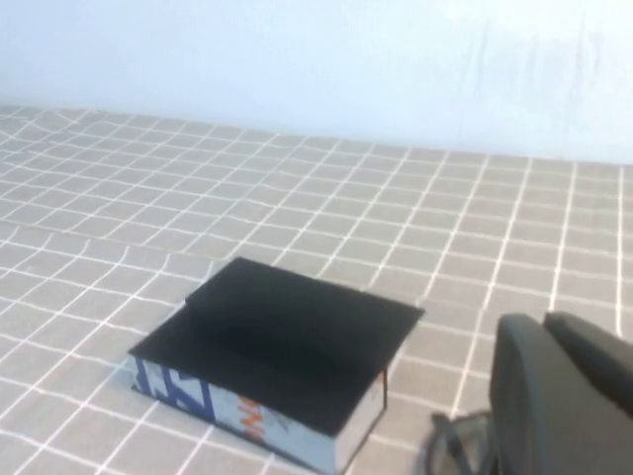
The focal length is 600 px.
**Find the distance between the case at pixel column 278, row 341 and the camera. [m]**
0.410 m

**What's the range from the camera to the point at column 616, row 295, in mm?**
502 mm

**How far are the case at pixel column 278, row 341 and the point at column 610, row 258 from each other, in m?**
0.328 m

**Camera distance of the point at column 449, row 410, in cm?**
40.6 cm

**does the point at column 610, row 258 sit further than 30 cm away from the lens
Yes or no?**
yes

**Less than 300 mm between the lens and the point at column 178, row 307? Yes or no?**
no

